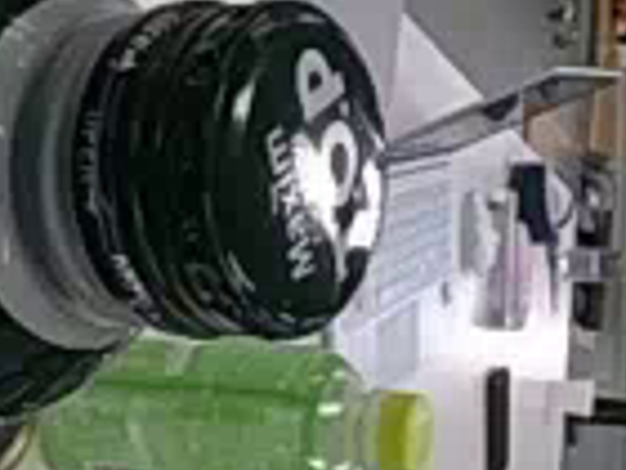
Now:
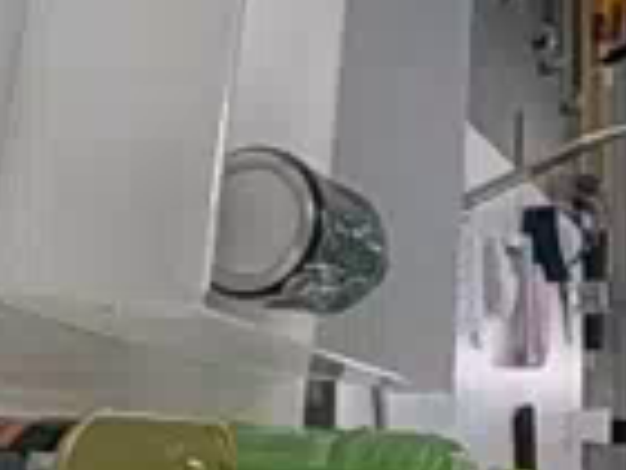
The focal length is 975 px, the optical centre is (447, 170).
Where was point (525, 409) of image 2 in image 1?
[499, 372]
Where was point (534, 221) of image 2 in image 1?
[521, 178]
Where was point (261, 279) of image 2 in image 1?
hidden
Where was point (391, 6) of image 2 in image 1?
out of view
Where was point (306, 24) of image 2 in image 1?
out of view
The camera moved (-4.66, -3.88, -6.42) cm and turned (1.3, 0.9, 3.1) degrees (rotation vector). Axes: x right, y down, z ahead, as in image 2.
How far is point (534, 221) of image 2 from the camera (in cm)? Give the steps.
Same point in image 1: (521, 178)
Lens distortion: small
With the camera's turn undone = (521, 178) rotated by (-1.3, -0.9, -3.1) degrees = (507, 197)
Disparity in x = 507 - 534 = -27 px
Pixels from centre = 507 - 447 = 60 px
Depth = (focal length * move right - pixels from centre * move ahead) / disparity = (975 * (-4.66) - 60 * (-6.42)) / (-27) = (-4543.5 - (-385.2)) / (-27) = -4158.3 / (-27) = 154.0 cm
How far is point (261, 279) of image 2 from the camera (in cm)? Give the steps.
Same point in image 1: hidden, so can't triangulate
Estimated depth ≈ 40.3 cm
